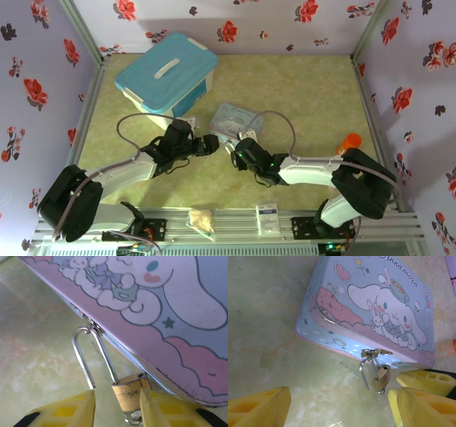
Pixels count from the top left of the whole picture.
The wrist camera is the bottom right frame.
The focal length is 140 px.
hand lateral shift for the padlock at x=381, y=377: right: 5 cm
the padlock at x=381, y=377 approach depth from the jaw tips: 8 cm
